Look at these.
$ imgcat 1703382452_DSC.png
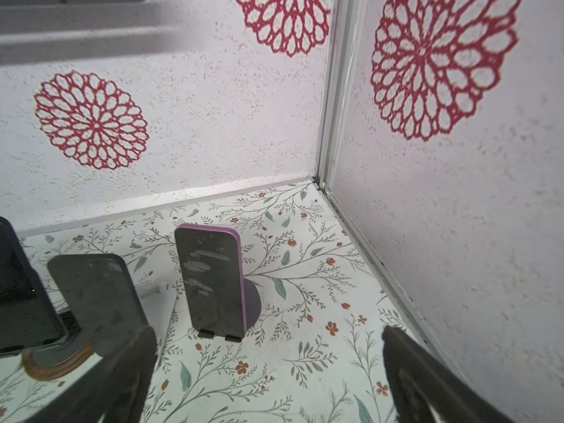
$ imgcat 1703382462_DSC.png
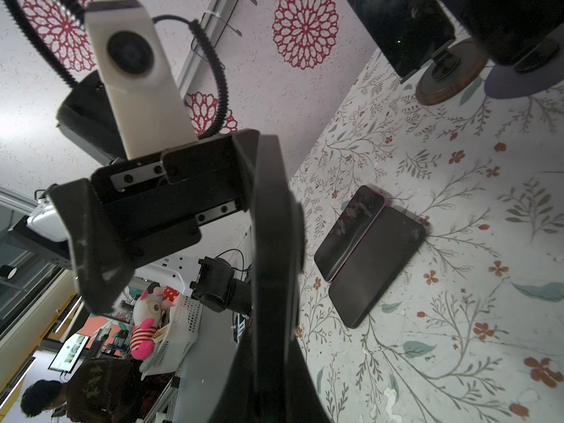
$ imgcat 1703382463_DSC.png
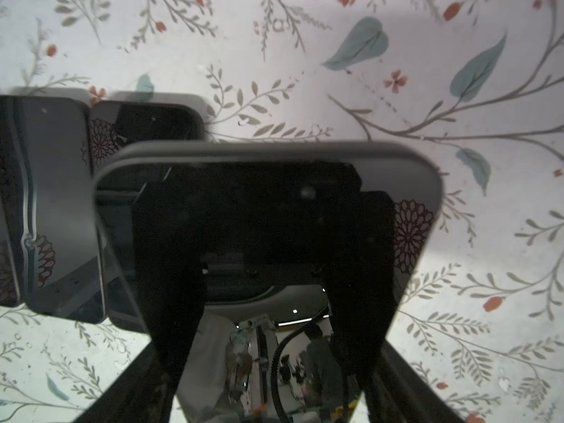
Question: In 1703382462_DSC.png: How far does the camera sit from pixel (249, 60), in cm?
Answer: 60.3 cm

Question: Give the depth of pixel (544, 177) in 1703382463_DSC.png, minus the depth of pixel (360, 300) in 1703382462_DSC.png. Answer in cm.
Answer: -16.9 cm

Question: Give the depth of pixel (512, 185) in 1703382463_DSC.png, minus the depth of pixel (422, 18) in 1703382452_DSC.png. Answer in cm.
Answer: -16.5 cm

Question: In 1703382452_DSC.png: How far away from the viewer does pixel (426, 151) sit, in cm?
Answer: 33.4 cm

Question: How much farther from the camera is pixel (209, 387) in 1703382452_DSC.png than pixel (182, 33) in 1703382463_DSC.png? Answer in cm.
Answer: 15.1 cm

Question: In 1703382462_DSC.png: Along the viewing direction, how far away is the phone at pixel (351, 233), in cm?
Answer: 36.4 cm

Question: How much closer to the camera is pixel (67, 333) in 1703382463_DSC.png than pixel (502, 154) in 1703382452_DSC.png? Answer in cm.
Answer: 6.8 cm

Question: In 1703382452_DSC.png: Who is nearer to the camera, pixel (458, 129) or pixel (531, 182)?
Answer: Pixel (531, 182)

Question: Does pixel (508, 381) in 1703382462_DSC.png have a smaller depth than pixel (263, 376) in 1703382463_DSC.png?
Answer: No

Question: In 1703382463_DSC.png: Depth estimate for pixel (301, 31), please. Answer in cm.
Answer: 12.6 cm

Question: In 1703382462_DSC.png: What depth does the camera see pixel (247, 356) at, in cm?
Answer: 7.4 cm

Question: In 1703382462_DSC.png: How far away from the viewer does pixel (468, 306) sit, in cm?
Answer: 21.6 cm

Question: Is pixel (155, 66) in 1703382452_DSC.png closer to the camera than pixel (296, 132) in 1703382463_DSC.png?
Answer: No

